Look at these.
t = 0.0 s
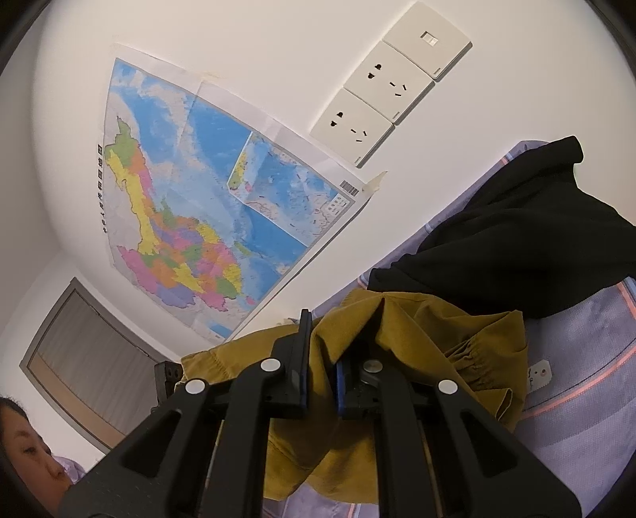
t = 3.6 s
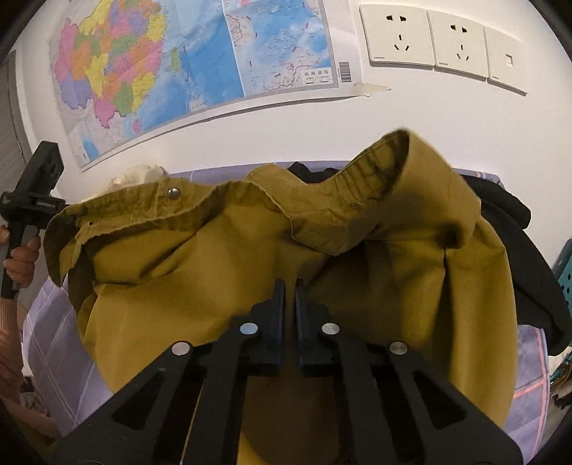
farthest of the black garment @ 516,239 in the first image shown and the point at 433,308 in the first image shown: the point at 433,308 in the first image shown
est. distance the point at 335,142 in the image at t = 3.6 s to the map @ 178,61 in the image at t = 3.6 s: 29 centimeters
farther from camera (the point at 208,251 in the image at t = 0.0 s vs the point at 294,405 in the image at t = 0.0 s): the point at 208,251 in the image at t = 0.0 s
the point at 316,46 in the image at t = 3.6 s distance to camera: 20 centimeters
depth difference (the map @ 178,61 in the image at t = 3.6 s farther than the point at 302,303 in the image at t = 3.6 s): 15 centimeters
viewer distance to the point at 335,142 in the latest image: 29 centimeters
